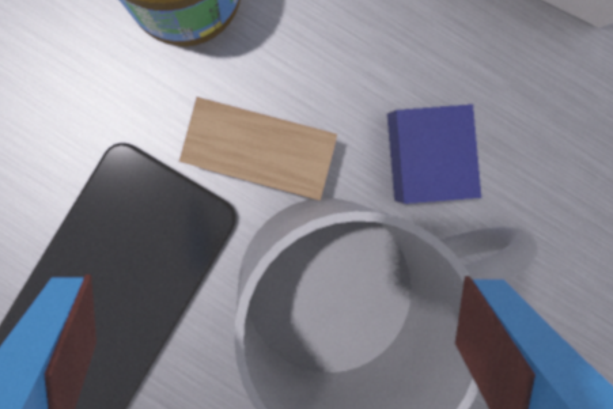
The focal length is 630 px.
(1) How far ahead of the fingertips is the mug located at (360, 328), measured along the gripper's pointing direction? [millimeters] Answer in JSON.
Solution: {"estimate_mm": 126}
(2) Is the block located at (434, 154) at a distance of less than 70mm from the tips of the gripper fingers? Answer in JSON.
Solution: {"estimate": false}
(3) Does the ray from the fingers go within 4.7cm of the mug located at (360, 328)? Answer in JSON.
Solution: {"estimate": false}
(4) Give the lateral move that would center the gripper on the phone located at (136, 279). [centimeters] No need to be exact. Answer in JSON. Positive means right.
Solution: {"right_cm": -5}
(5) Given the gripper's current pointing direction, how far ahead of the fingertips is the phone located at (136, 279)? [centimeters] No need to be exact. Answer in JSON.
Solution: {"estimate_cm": 13}
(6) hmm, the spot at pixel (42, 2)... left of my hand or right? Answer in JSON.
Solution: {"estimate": "left"}
